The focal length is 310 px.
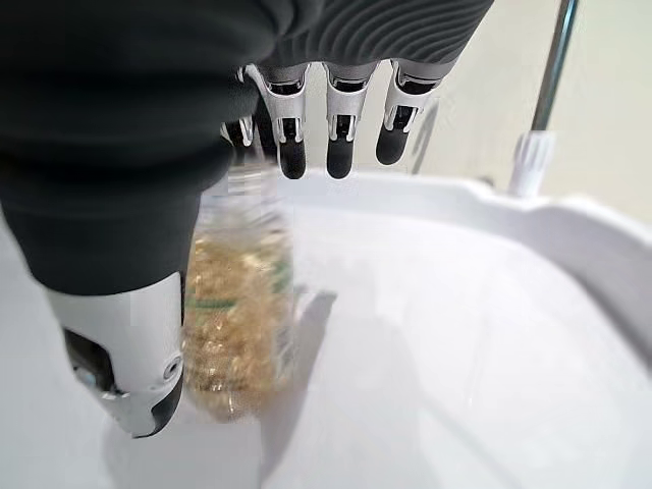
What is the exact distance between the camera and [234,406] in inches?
5.32

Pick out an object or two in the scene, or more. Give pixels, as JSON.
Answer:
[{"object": "bottle", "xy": [239, 316]}]

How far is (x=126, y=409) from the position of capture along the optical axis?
0.066 m

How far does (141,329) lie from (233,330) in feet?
0.188

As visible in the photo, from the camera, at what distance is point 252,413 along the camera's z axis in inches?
5.46

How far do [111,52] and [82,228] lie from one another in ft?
0.076

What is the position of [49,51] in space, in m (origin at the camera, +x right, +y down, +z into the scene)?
(-0.030, -0.021, 0.034)

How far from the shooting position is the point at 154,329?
0.057 m

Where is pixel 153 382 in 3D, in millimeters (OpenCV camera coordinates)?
(-34, 28, 64)

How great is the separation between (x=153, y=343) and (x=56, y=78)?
0.044 metres

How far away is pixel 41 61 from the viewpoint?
0.112ft

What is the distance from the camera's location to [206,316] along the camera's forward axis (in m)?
0.108

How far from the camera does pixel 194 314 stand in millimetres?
107

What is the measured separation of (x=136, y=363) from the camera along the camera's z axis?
0.059 m
